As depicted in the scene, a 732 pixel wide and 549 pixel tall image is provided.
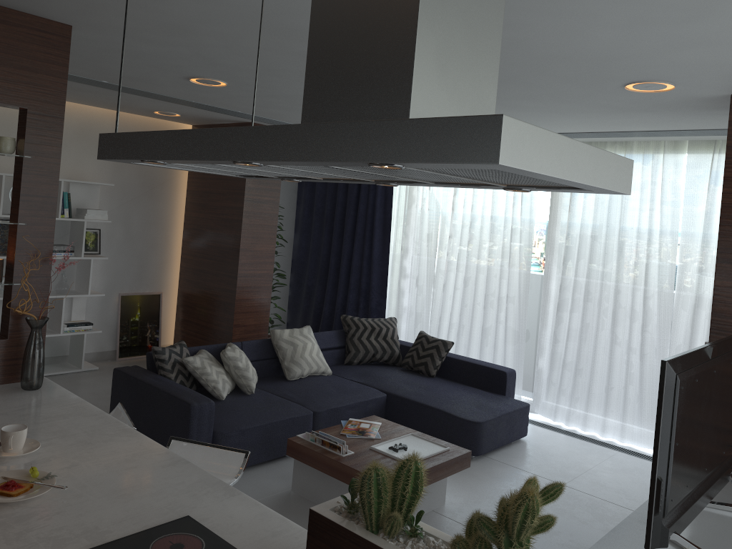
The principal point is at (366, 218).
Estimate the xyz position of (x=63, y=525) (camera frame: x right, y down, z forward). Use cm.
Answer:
(-87, 89, 182)

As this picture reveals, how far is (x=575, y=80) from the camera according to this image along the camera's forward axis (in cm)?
341

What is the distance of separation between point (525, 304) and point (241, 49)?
12.6 ft

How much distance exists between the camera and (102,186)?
6.37m

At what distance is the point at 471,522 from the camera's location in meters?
1.43

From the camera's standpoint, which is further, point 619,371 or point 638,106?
point 619,371

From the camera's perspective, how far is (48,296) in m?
3.18

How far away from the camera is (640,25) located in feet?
8.01

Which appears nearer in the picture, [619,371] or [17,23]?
[17,23]

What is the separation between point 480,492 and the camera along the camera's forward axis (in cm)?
410

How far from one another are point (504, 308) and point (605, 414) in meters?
1.32

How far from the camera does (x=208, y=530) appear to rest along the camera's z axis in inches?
73.0

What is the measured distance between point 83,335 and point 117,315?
57cm

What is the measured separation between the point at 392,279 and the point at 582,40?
4703 mm

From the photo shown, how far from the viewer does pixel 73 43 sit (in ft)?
11.7

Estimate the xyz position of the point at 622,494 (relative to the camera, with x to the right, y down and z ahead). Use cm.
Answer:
(173, 187, 427)

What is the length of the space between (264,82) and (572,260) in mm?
3233

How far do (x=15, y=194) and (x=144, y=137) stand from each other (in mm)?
2185

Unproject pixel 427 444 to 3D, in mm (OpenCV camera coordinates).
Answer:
(378, 1403, 3906)

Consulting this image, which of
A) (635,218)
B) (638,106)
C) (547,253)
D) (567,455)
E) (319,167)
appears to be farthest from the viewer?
(547,253)

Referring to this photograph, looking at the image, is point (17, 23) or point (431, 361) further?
point (431, 361)

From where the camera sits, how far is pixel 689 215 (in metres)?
5.06

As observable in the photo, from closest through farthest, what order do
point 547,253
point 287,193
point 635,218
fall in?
point 635,218
point 547,253
point 287,193
